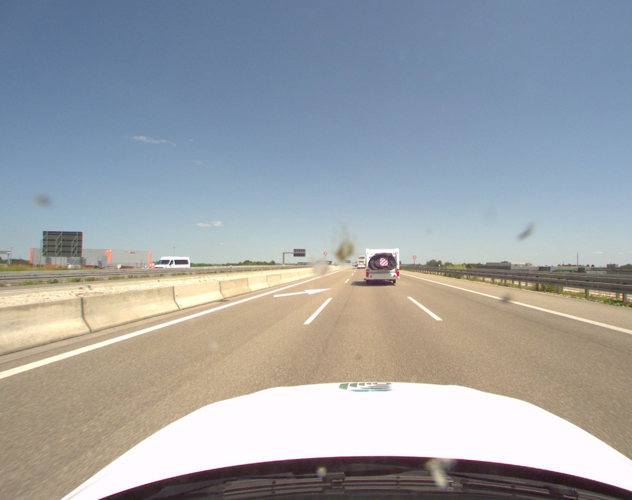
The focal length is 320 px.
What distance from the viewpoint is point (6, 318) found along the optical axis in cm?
664

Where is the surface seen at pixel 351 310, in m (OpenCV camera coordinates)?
(1.20, 1.94, 10.39)

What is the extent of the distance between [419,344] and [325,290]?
1294 cm

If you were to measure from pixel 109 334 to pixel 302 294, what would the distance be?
9565mm

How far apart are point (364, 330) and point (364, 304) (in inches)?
187

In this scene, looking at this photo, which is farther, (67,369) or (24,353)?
(24,353)

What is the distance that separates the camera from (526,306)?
33.2 feet

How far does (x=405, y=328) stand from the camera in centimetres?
713

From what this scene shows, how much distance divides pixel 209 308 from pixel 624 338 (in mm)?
11431

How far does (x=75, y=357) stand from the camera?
5.97 metres

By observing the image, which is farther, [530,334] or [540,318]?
[540,318]

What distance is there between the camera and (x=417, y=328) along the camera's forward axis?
23.4ft

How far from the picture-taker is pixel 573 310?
8934mm

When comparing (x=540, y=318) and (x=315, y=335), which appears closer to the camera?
(x=315, y=335)

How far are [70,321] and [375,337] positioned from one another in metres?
6.62

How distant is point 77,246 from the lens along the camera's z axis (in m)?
47.1

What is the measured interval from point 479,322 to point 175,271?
44.0m

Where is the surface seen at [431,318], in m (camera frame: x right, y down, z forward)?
(3.19, 1.85, 8.40)

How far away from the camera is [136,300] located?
390 inches

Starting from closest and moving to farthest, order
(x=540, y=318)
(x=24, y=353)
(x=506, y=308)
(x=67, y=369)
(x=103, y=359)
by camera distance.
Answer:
(x=67, y=369), (x=103, y=359), (x=24, y=353), (x=540, y=318), (x=506, y=308)

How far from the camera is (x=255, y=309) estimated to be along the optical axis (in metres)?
11.3

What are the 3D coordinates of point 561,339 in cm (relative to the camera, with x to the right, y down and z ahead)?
(478, 171, 563)

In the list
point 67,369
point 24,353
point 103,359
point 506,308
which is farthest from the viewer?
point 506,308
